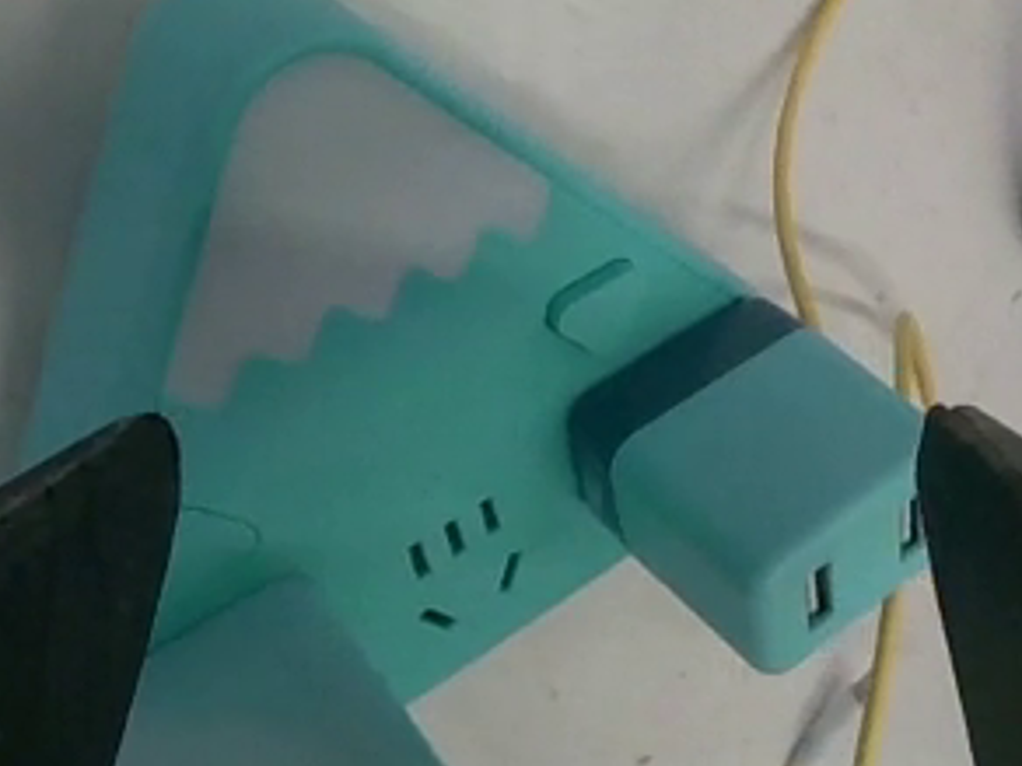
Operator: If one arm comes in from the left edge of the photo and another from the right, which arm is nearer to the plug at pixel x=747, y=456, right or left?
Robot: right
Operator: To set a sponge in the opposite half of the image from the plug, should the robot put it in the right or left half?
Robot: left
